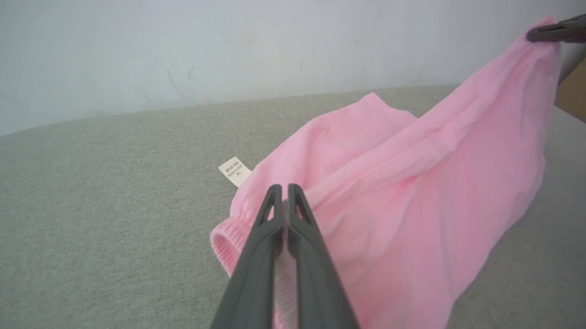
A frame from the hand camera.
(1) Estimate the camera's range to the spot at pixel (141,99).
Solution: 44.6 cm
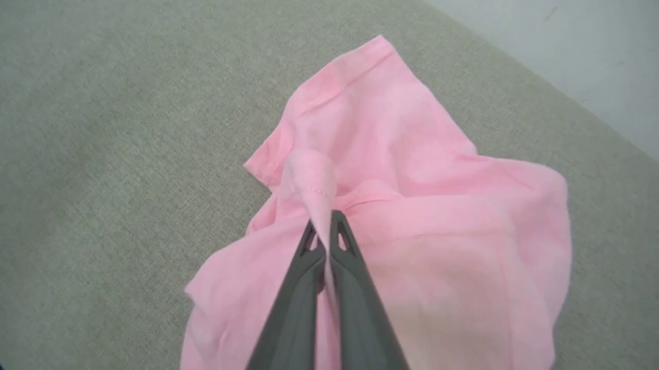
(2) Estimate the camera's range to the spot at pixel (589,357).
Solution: 15.0 cm
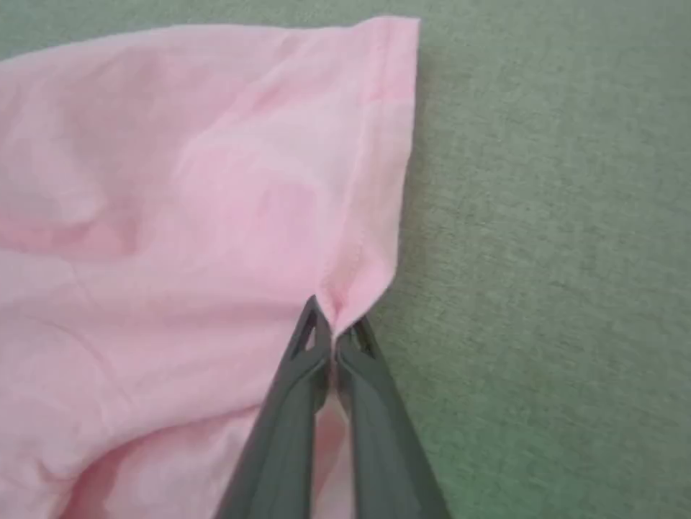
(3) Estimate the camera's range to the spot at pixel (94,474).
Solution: 10.1 cm
